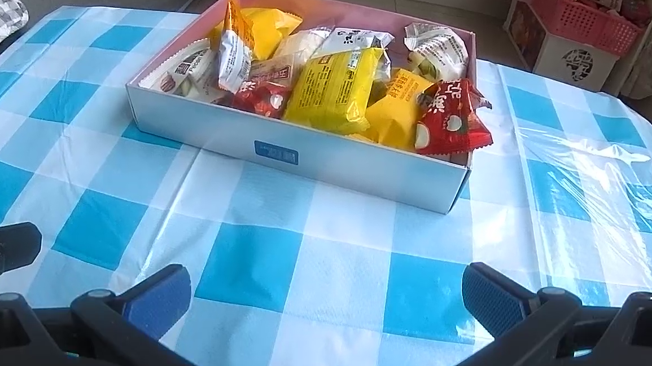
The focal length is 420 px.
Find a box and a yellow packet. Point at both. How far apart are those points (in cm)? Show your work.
Box: pixel (578, 65), depth ≈ 94.3 cm
Yellow packet: pixel (331, 92), depth ≈ 26.6 cm
Gap across the image ≈ 70.6 cm
Depth gap = 94.3 - 26.6 = 67.7 cm
Straight-line distance = sqrt(gap across the image^2 + depth gap^2) = sqrt(70.6^2 + 67.7^2) = 97.8 cm
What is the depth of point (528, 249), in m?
0.26
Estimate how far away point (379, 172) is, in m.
0.27
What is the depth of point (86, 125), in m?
0.31
